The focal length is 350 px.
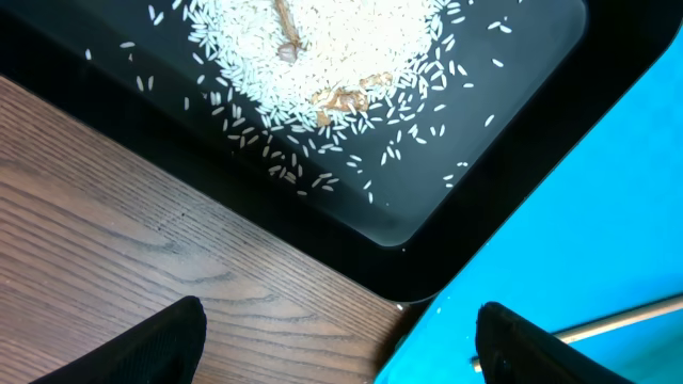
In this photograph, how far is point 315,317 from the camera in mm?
231

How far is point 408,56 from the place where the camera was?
173 millimetres

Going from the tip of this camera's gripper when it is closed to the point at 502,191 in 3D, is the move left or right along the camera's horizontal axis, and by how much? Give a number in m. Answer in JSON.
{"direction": "right", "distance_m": 0.083}

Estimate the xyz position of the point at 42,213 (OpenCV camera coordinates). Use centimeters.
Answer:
(-17.0, 1.2, 19.4)

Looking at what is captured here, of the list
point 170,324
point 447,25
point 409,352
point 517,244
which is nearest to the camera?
point 170,324

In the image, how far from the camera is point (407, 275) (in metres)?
0.20

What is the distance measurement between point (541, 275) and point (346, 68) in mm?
183

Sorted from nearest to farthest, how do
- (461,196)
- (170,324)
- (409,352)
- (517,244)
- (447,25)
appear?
(170,324) < (447,25) < (461,196) < (517,244) < (409,352)

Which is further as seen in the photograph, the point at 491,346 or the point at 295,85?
the point at 295,85

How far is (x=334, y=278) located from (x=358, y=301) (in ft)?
0.08

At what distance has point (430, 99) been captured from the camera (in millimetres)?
182

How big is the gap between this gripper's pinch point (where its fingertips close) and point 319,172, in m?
0.11

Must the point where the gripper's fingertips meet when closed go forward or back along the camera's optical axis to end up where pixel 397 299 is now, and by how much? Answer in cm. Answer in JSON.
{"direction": "forward", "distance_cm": 8.4}

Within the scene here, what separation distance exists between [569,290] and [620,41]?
15.8cm

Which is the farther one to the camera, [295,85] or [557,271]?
[557,271]

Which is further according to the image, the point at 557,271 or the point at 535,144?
the point at 557,271

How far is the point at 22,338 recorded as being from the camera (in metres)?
0.22

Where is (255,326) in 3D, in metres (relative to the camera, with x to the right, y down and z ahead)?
(-0.059, 0.089, 0.231)

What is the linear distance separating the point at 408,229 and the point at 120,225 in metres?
0.17

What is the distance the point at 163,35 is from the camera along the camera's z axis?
0.16 meters

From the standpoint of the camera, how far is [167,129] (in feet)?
0.57

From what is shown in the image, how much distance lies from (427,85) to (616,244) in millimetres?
167

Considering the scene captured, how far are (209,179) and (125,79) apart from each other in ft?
0.21

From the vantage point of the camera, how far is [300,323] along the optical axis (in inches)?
9.13

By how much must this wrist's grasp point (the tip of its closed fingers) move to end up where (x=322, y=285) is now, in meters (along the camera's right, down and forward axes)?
(-0.012, 0.025, 0.127)

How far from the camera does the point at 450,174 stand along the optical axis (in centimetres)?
19.8

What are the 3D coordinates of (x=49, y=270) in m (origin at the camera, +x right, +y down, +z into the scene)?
(-0.177, 0.047, 0.207)
